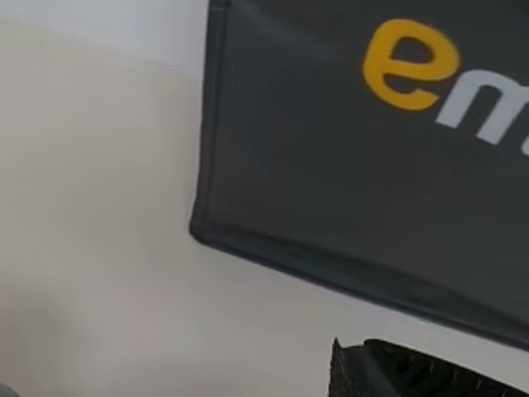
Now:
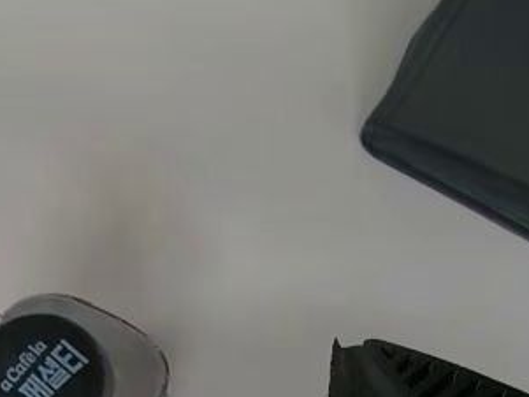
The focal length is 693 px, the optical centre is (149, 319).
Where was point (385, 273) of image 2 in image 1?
[226, 332]
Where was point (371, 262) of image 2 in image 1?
[213, 325]
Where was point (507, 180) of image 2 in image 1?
[301, 245]
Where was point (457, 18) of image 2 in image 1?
[217, 132]
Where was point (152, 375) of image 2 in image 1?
out of view
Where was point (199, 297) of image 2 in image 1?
[77, 373]
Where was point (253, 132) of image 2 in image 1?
[107, 239]
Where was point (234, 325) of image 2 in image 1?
[108, 392]
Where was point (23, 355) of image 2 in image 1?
out of view
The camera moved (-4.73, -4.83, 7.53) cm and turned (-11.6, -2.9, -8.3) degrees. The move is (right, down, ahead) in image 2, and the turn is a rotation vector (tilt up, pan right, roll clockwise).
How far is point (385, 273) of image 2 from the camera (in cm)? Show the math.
Same point in image 1: (226, 332)
Lens distortion: small
Corrected for the turn = (226, 332) rotated by (11.6, 2.9, 8.3) degrees = (271, 204)
Parallax in x = 271 - 385 = -114 px
Pixels from centre = 271 - 149 = 122 px
Depth = (focal length * move right - pixels from centre * move ahead) / parallax = (693 * (-4.73) - 122 * 7.53) / (-114) = (-3277.89 - 918.66) / (-114) = -4196.55 / (-114) = 36.8 cm
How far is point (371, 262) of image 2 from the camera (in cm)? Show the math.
Same point in image 1: (213, 325)
Lens distortion: small
Corrected for the turn = (213, 325) rotated by (11.6, 2.9, 8.3) degrees = (259, 195)
Parallax in x = 259 - 371 = -112 px
Pixels from centre = 259 - 149 = 110 px
Depth = (focal length * move right - pixels from centre * move ahead) / parallax = (693 * (-4.73) - 110 * 7.53) / (-112) = (-3277.89 - 828.3) / (-112) = -4106.19 / (-112) = 36.7 cm
